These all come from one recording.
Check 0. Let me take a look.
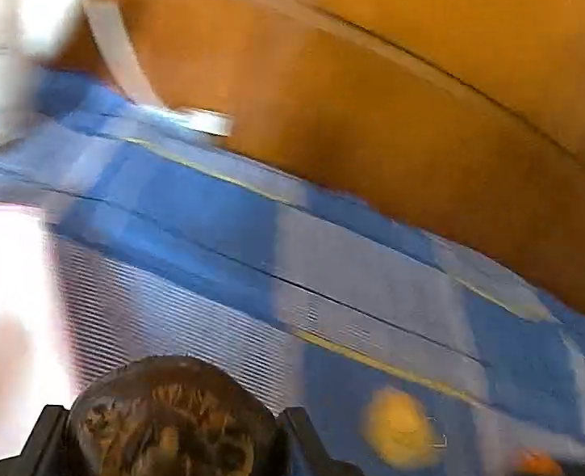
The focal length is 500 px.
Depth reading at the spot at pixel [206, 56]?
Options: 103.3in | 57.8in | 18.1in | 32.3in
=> 18.1in
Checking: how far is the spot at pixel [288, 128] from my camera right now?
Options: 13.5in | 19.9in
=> 19.9in
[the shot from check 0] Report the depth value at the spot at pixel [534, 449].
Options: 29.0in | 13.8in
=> 13.8in
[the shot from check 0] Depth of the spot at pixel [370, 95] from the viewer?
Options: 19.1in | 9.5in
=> 19.1in
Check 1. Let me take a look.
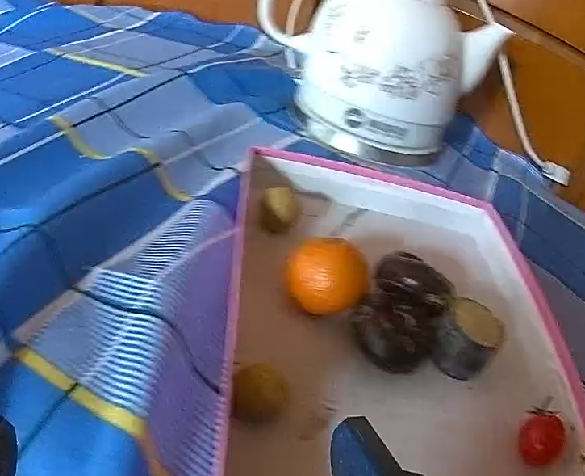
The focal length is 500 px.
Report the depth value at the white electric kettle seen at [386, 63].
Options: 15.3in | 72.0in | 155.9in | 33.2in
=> 15.3in
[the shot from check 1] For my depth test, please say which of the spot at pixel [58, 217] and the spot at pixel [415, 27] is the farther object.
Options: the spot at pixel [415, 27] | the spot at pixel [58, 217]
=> the spot at pixel [415, 27]
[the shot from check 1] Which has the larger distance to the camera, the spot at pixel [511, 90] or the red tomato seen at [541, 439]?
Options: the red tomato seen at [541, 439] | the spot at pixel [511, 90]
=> the spot at pixel [511, 90]
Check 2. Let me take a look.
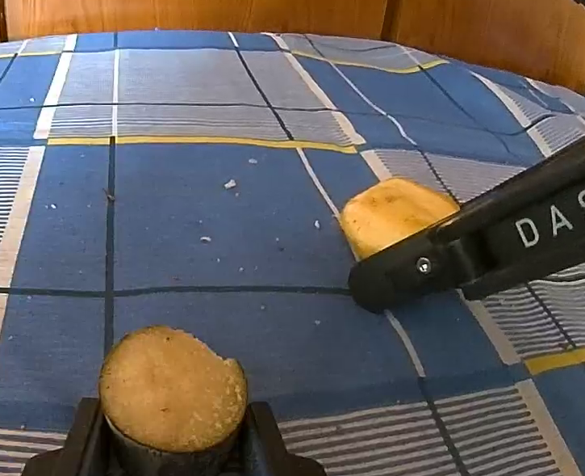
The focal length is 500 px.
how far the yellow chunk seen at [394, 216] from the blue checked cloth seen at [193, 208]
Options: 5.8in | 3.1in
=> 3.1in
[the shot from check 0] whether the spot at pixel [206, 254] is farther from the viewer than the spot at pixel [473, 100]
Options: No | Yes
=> No
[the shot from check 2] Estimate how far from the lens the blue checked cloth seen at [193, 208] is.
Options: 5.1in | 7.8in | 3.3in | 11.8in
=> 7.8in
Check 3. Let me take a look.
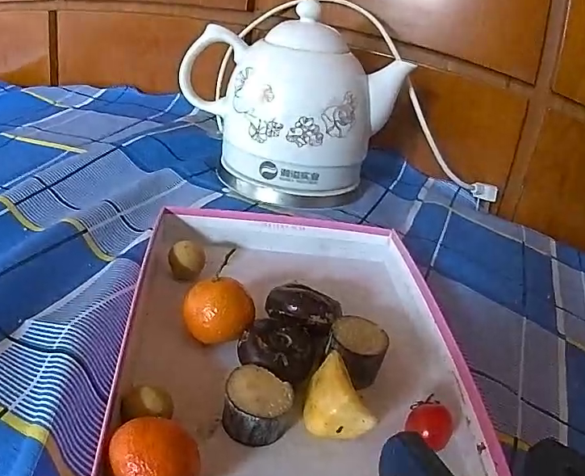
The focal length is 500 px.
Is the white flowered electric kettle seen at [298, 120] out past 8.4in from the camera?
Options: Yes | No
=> Yes
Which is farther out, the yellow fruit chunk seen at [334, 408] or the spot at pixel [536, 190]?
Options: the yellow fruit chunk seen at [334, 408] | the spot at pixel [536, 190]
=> the spot at pixel [536, 190]
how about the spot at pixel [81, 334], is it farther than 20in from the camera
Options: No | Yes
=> No
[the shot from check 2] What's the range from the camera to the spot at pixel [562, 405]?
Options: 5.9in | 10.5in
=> 5.9in
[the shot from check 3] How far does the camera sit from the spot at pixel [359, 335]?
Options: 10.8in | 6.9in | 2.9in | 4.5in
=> 10.8in
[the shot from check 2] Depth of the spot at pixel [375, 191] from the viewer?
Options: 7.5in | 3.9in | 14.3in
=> 7.5in
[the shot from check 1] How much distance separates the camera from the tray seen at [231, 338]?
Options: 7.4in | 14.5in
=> 7.4in
